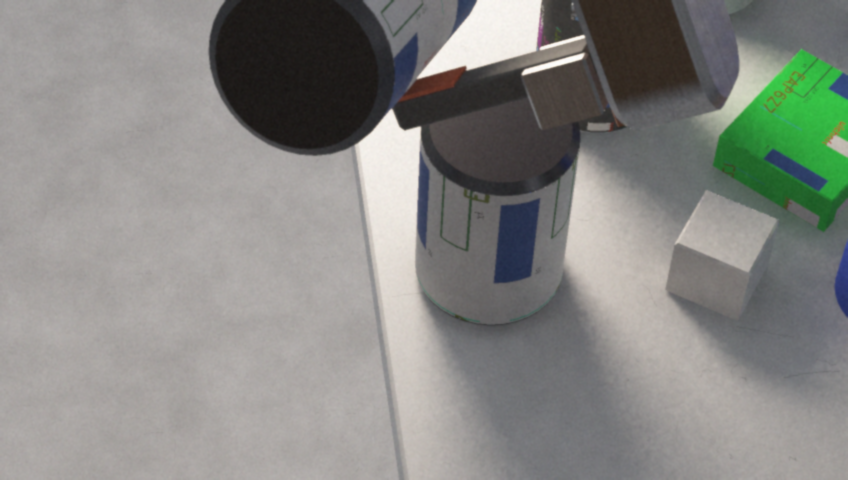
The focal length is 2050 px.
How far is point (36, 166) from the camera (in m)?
1.96
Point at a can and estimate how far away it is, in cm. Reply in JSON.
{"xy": [494, 212], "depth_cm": 93.5}
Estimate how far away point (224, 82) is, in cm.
69.5
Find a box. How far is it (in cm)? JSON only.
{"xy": [794, 141], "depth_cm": 105.4}
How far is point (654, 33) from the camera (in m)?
0.68
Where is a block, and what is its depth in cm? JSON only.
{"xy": [721, 255], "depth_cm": 99.1}
